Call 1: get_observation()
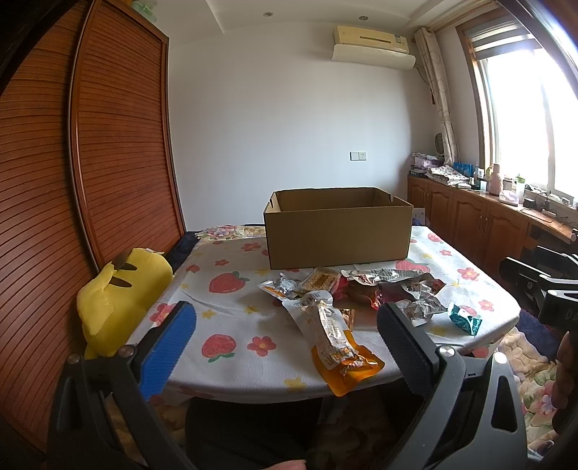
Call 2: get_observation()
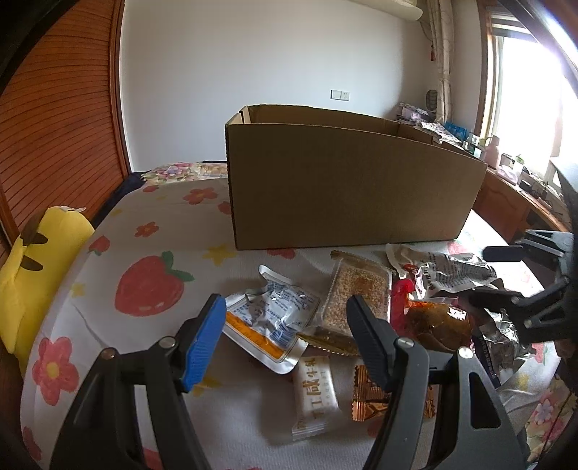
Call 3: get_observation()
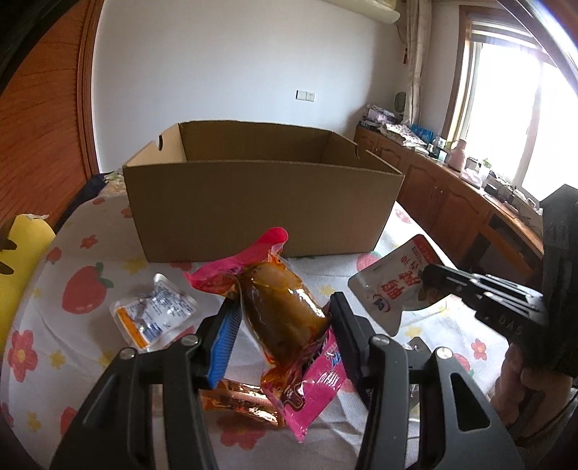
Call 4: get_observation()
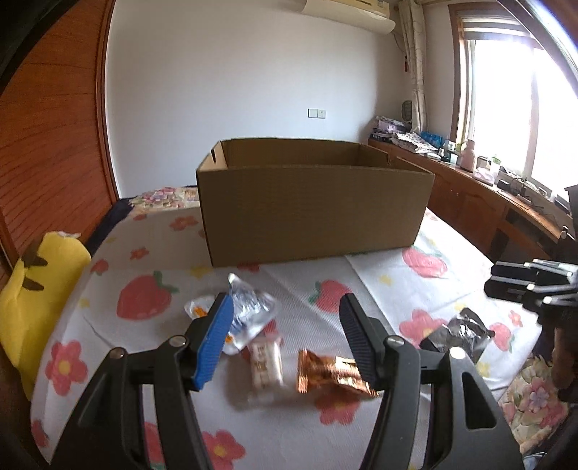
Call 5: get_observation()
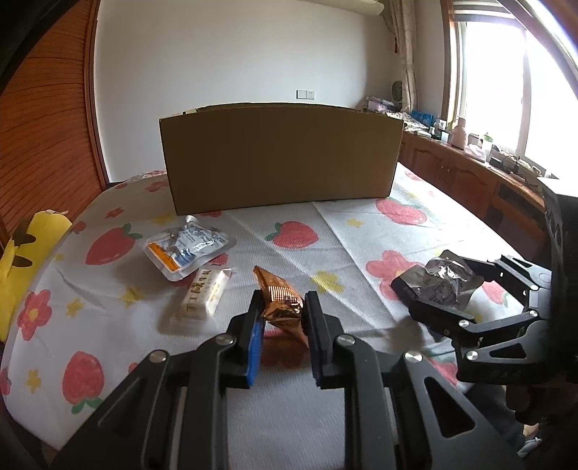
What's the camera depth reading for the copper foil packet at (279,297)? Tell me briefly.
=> Looks like 0.103 metres.
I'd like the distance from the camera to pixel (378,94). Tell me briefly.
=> 1.813 metres, roughly.
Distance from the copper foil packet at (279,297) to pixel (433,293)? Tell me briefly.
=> Roughly 0.129 metres.
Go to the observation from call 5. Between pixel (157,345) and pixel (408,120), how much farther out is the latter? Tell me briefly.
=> Roughly 1.338 metres.
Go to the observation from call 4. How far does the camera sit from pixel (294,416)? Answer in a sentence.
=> The camera is 0.123 metres from pixel (294,416).
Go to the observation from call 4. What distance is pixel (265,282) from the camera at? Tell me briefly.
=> About 0.246 metres from the camera.
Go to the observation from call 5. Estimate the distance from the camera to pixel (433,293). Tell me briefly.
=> Approximately 0.147 metres.
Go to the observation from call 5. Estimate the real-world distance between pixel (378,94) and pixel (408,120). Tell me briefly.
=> roughly 0.632 metres
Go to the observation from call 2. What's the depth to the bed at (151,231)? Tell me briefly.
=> Around 0.239 metres.
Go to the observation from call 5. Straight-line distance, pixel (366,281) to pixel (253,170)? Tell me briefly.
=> Around 0.166 metres, point to point.
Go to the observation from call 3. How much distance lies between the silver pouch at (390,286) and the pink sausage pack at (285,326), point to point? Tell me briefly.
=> Best guess: 0.124 metres.
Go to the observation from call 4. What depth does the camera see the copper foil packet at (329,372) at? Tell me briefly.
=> About 0.138 metres from the camera.
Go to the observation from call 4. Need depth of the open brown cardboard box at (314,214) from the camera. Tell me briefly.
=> Roughly 0.245 metres from the viewpoint.
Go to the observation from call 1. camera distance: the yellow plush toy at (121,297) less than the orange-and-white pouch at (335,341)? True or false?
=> False.
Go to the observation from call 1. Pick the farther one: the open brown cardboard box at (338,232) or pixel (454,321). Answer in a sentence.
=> The open brown cardboard box at (338,232) is more distant.
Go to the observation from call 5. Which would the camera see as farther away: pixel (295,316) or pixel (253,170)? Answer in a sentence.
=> Pixel (253,170) is further.
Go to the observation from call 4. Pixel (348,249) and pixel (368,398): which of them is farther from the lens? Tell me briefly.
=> Pixel (348,249), I'd say.
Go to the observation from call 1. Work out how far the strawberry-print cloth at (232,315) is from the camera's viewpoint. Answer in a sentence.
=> The depth is 0.331 metres.
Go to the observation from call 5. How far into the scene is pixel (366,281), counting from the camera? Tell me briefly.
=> Around 0.174 metres.
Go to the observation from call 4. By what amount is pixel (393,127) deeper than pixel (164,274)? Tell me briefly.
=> By about 1.452 metres.
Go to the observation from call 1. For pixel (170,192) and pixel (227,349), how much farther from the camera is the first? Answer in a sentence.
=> Pixel (170,192) is farther by 0.858 metres.
